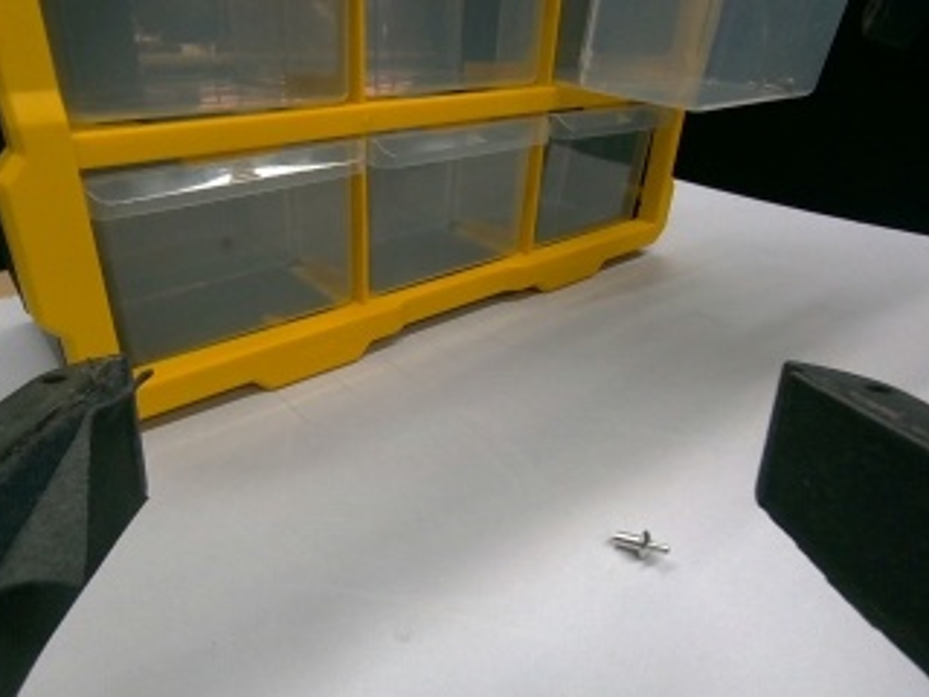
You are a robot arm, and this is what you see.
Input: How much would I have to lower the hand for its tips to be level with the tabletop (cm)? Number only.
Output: 10.0
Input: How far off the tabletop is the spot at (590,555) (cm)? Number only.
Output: 0.0
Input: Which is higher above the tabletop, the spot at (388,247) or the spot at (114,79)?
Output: spot at (114,79)
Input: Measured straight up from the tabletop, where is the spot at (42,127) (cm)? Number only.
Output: 12.5
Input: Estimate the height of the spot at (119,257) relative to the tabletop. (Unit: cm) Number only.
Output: 7.5
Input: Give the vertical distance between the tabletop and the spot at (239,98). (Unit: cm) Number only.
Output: 12.7
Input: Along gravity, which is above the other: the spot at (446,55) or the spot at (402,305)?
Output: spot at (446,55)
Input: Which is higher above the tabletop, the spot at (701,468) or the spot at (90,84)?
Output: spot at (90,84)
